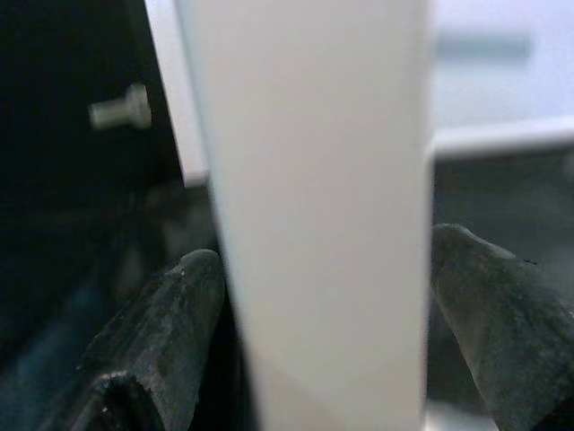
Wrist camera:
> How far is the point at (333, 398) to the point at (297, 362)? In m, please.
It's about 0.012 m.
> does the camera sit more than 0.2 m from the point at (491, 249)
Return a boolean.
False
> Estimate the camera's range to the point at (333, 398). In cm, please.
It's 7.4 cm away.
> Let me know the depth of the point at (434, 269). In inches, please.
It's about 3.7 in away.
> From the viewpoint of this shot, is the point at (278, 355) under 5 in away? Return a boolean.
True
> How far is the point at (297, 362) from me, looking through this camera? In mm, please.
Approximately 70 mm.
